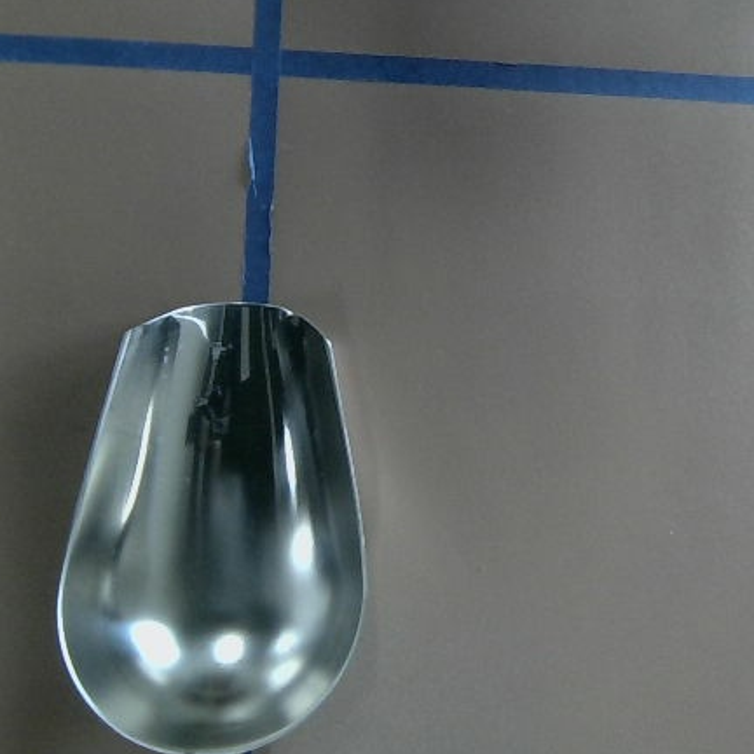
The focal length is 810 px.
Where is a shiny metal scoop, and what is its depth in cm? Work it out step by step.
Location: (213, 583)
Endpoints: (77, 506), (361, 563)
Apparent size = √((361 - 77)² + (563 - 506)²) = 290 px
Physical size ≈ 9.7 cm
Distance = focal length × physical size / apparent size = 810 × 9.7 / 290 = 27.1 cm
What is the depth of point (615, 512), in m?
0.310
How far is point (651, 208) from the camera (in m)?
0.309
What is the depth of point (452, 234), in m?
0.305
